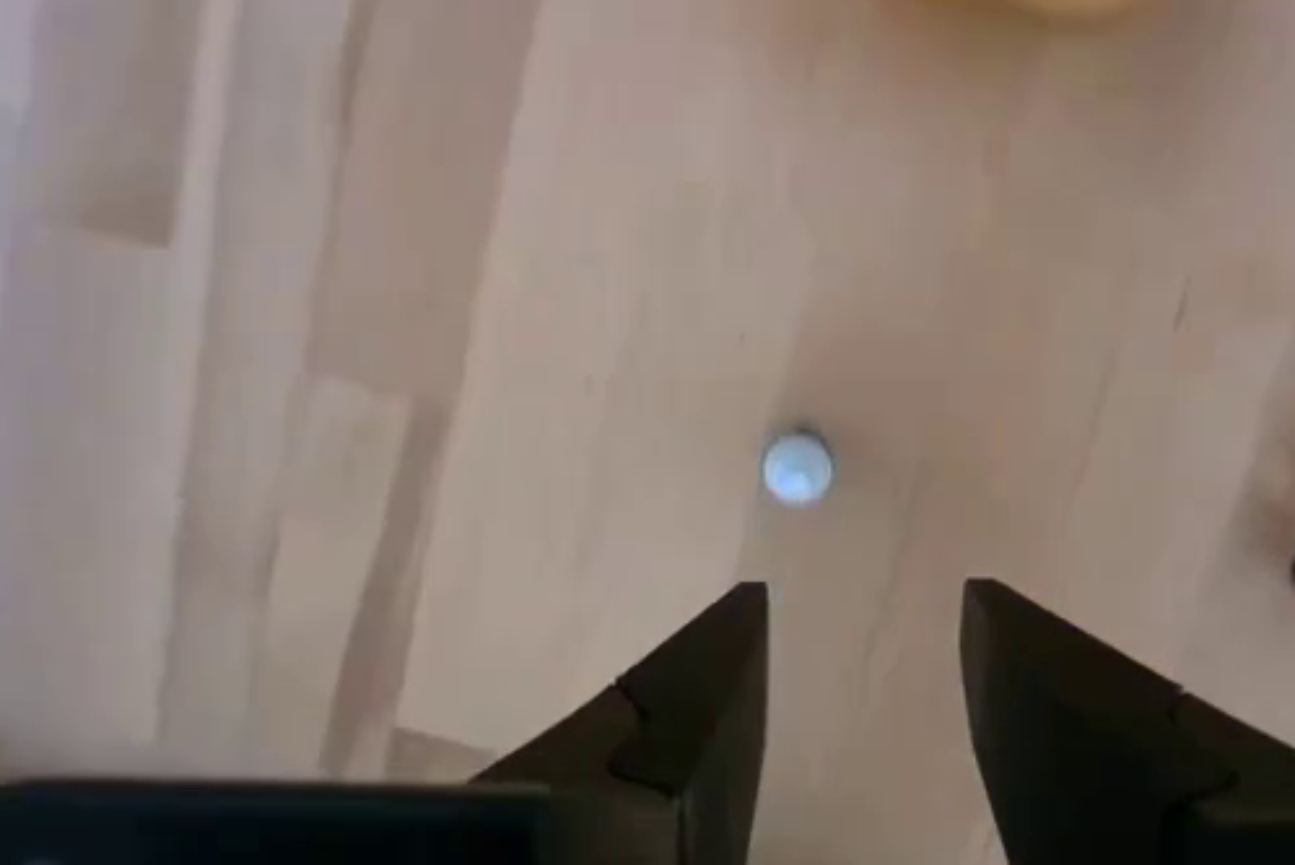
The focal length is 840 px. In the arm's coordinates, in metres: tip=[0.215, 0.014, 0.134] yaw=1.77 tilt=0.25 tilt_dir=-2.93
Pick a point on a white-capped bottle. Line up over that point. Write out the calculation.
White-capped bottle: at (798, 468)
Spot straight below the gripper: (803, 499)
Error right in the image ≈ -0.001 m
Error up in the image ≈ 0.008 m
Image right, in the arm's axes = (cos(yaw), sin(yaw)) = (cos(1.77), sin(1.77)) = (-0.198, 0.980)
Image up, in the arm's axes = (-sin(yaw), cos(yaw)) = (-0.980, -0.198)
Move = error right × image right + error up × image up = -0.001 × (-0.198, 0.980) + 0.008 × (-0.980, -0.198) = (-0.008, -0.003) m
New position = tip + move = (0.215, 0.014) + (-0.008, -0.003) = (0.207, 0.011) m
Length of the move = √((-0.008)² + (-0.003)²) = 0.009 m
Lined up before moving (within 0.02 m)? 0.009 < 0.02, so yes
